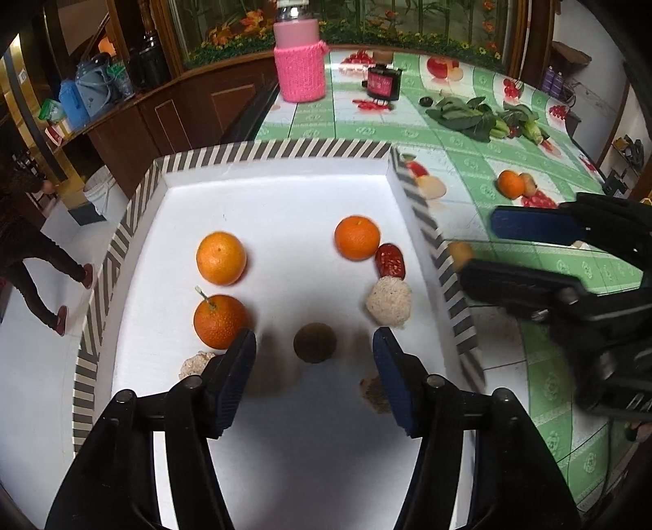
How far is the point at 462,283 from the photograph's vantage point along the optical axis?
8.5cm

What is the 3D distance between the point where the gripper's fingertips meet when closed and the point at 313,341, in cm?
0.6

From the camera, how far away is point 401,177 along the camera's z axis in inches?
7.45

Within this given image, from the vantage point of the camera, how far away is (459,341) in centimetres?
11.8

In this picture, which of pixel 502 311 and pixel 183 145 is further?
pixel 183 145

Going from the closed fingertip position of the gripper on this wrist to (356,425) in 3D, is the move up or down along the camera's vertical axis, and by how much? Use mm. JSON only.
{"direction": "down", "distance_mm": 50}

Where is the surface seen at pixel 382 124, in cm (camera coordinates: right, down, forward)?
(9.3, -19.2, 29.0)

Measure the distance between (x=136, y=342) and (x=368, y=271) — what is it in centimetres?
16.8

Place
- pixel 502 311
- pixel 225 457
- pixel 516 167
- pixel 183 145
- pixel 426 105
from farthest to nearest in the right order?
pixel 183 145, pixel 426 105, pixel 516 167, pixel 502 311, pixel 225 457

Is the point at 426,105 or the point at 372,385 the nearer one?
the point at 372,385

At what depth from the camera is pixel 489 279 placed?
0.246ft

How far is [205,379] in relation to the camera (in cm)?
7.7

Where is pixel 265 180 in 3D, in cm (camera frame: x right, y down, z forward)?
(-4.4, -7.9, 21.7)

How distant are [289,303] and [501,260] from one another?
176 mm

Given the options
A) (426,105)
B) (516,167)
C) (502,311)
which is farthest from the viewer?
(426,105)

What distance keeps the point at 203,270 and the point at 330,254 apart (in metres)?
0.09

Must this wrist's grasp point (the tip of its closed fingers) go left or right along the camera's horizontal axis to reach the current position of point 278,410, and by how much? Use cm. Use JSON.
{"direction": "left", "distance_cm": 1.9}

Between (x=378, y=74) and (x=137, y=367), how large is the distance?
471 millimetres

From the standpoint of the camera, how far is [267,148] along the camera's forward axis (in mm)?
198

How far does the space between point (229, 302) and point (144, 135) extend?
1.33 m

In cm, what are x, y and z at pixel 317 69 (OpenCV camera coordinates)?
(0.5, -30.5, 30.1)

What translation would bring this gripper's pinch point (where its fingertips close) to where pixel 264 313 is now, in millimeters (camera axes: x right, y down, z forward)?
(-30, -6, 21)

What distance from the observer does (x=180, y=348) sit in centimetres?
13.7

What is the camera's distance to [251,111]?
32.8cm

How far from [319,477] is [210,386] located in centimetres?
8.5

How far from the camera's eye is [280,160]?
207mm

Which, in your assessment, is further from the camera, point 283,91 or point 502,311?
point 283,91
